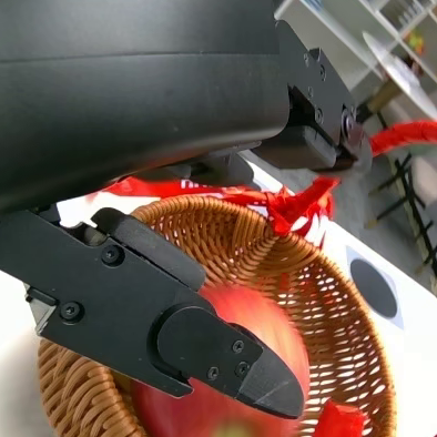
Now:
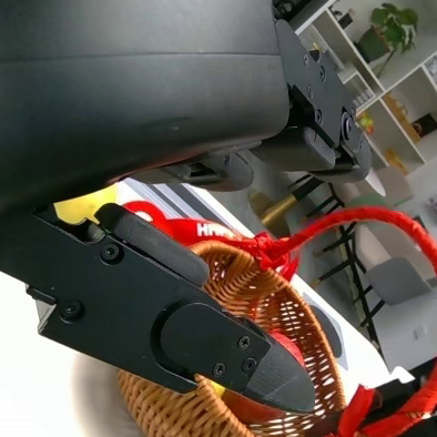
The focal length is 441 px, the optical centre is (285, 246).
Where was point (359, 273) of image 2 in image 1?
[419, 208]
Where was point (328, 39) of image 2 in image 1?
out of view
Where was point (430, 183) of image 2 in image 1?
out of view
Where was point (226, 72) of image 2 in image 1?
moved
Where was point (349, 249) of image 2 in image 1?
[407, 183]
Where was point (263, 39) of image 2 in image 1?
moved
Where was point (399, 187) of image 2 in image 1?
out of view
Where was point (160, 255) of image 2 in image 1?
on the gripper
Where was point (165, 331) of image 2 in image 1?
on the gripper
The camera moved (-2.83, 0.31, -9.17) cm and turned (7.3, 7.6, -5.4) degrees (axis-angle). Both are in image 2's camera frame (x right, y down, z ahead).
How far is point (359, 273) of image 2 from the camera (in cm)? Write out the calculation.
Same point in image 1: (419, 208)
Lens distortion: small
Corrected for the turn = (419, 208) rotated by (-7.3, -7.6, 5.4) degrees = (357, 274)
Parallax in x = 357 - 359 = -2 px, too small to triangulate
Estimated depth: about 325.5 cm
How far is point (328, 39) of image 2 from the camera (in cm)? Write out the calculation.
Same point in image 1: out of view, so can't triangulate
Estimated depth: about 342.4 cm
